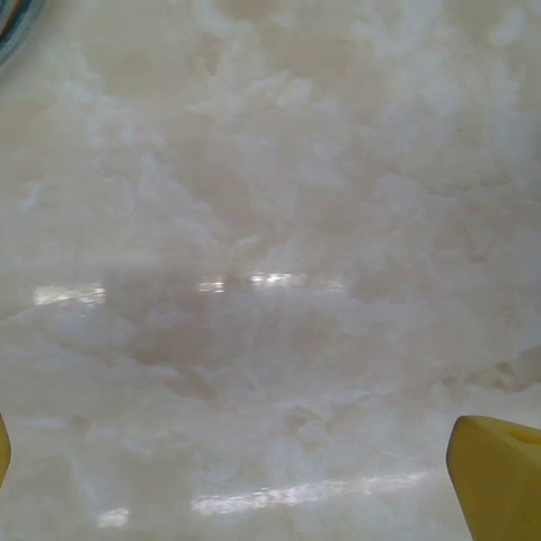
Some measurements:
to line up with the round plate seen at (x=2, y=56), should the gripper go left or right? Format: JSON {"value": "left"}
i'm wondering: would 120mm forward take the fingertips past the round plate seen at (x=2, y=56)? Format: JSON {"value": false}
